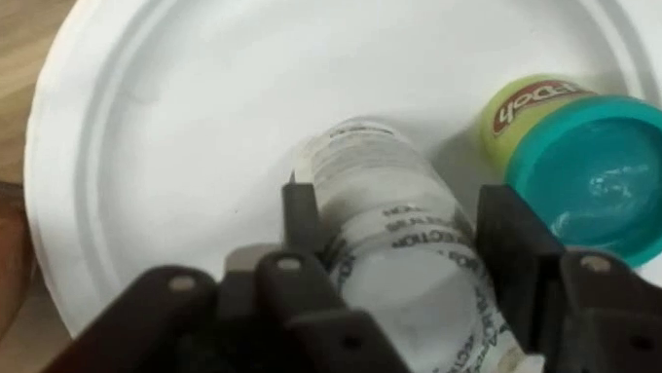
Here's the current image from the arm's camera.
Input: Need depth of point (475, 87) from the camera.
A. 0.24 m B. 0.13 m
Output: A. 0.24 m
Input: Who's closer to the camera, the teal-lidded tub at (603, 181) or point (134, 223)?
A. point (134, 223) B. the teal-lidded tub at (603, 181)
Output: B. the teal-lidded tub at (603, 181)
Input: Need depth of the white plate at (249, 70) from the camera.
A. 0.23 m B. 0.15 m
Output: A. 0.23 m
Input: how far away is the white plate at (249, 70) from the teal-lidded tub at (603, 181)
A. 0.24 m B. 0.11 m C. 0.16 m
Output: B. 0.11 m
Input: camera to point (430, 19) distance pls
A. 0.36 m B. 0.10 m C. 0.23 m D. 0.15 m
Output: C. 0.23 m
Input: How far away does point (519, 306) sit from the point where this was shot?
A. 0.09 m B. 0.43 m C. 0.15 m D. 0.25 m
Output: C. 0.15 m
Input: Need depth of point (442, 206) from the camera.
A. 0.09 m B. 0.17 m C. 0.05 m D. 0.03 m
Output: B. 0.17 m
